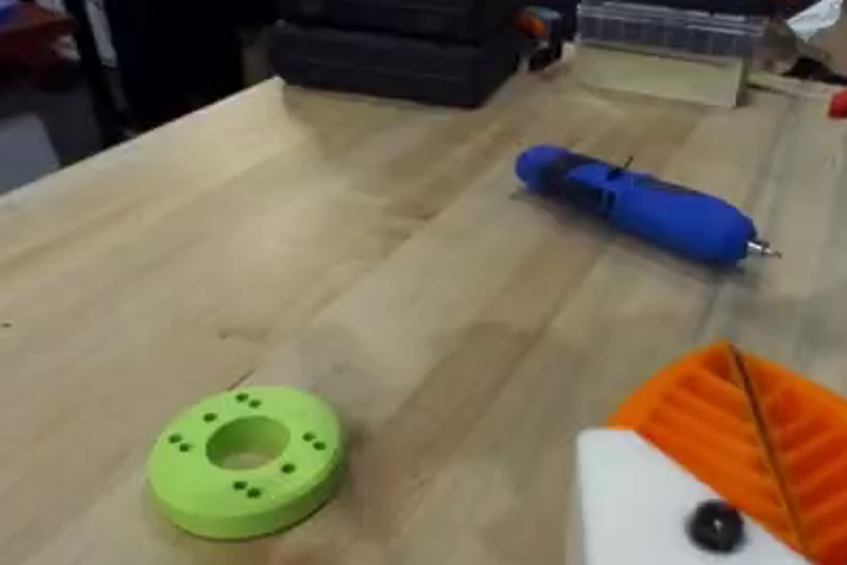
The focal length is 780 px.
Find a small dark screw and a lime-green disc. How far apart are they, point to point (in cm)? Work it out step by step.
Small dark screw: pixel (715, 529), depth ≈ 13.4 cm
Lime-green disc: pixel (244, 456), depth ≈ 38.6 cm
Offset across the image ≈ 17.9 cm
Depth offset = 38.6 - 13.4 = 25.2 cm
Straight-line distance = √(offset across the image² + depth offset²) = √(17.9² + 25.2²) = 30.9 cm
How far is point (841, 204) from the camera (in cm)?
65.7
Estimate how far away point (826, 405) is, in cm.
17.0
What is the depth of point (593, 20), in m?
0.836
